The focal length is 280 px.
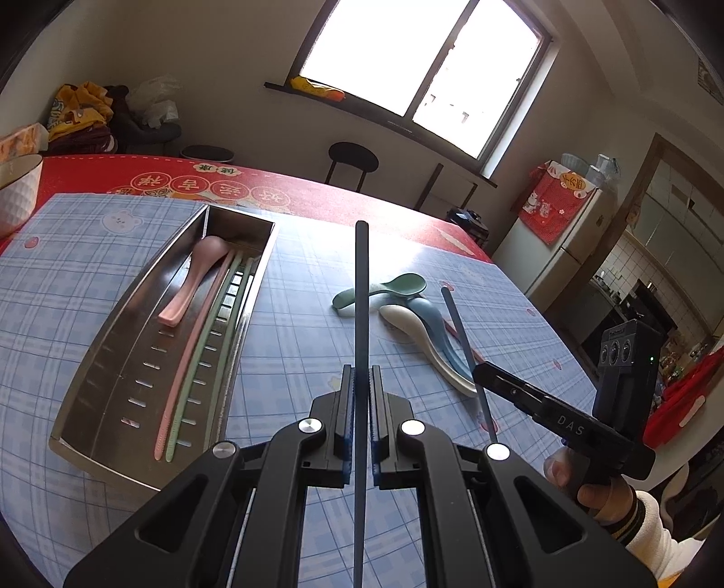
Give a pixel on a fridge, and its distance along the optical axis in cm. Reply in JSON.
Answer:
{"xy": [559, 240], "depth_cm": 144.0}

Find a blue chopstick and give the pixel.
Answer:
[361,290]

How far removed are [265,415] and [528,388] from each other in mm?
189

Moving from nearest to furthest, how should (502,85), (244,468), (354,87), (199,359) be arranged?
(244,468) → (199,359) → (354,87) → (502,85)

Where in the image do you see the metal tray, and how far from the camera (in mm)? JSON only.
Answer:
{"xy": [136, 362], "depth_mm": 148}

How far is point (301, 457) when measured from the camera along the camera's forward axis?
0.216ft

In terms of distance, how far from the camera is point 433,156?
4.549 ft

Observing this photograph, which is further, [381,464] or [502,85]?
[502,85]

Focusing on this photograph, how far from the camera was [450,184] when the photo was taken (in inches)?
61.06

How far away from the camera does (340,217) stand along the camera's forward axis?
1.581 ft

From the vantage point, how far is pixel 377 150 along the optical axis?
1269 mm

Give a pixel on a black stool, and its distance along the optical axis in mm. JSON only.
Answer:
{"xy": [353, 159], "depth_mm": 1181}

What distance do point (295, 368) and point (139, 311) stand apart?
0.133m

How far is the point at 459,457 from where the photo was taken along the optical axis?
0.066m

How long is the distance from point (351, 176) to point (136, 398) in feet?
4.404

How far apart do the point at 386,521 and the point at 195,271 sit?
0.257 meters

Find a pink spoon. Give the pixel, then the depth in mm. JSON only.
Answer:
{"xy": [195, 281], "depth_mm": 222}

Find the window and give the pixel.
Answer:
[421,68]

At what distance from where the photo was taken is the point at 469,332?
36.7 cm

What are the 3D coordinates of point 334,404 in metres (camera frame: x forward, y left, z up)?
(0.092, 0.009, -0.036)

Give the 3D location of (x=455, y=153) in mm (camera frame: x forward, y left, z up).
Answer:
(1519, -609, 940)

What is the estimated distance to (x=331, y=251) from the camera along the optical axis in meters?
0.375

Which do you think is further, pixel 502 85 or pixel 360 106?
pixel 502 85
